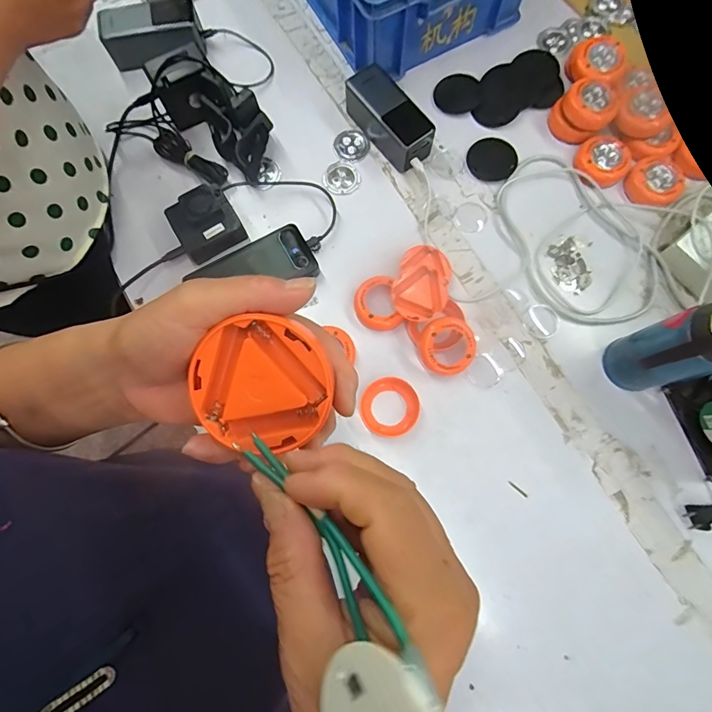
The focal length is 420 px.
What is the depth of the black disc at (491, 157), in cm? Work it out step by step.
Endpoints: (465, 159), (518, 159)
Actual size ≈ 7.1 cm
Size in pixels = 518 - 465 = 53 px
Depth = focal length * actual size / size in pixels = 420 * 7.1 / 53 = 56.3 cm
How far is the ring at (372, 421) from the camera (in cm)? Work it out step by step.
Endpoints: (359, 407), (420, 407)
Actual size ≈ 7.1 cm
Size in pixels = 420 - 359 = 61 px
Depth = focal length * actual size / size in pixels = 420 * 7.1 / 61 = 48.9 cm
